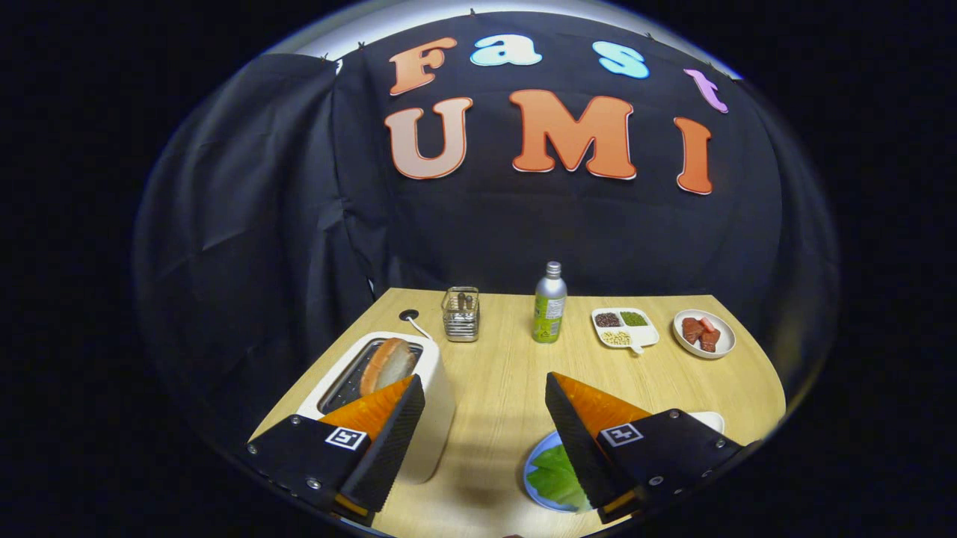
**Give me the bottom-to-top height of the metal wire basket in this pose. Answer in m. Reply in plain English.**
It stands 0.106 metres high.

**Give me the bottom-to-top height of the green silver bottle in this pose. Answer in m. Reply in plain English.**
It stands 0.188 metres high.

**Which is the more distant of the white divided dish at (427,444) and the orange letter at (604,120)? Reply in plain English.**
The orange letter is farther.

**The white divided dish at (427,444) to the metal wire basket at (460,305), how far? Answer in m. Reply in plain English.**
About 0.339 metres apart.

